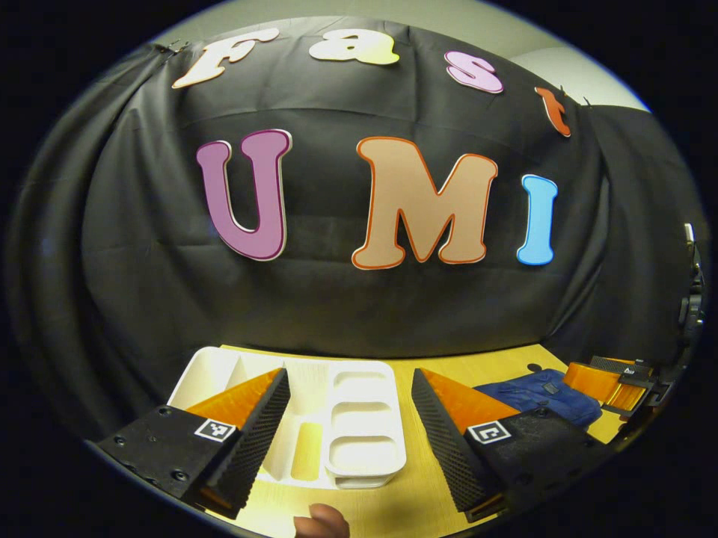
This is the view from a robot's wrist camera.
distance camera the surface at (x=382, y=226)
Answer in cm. 47.8
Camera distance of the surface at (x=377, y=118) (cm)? 40.8
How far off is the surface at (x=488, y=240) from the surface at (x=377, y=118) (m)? 0.403
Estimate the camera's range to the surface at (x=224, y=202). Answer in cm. 42.6
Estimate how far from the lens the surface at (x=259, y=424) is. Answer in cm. 7.9
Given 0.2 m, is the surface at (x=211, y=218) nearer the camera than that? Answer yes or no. no
